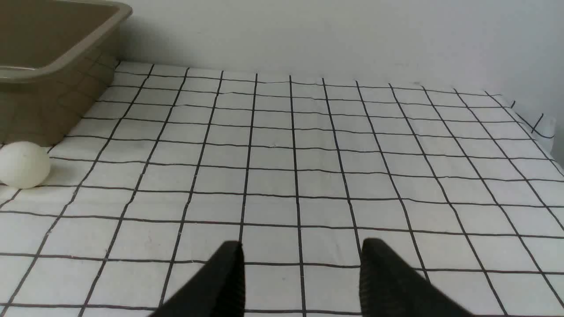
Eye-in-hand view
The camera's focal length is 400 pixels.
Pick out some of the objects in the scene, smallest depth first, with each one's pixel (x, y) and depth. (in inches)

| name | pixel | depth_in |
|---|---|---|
| white ball | [24, 164] | 13.1 |
| brown plastic bin | [102, 76] | 18.7 |

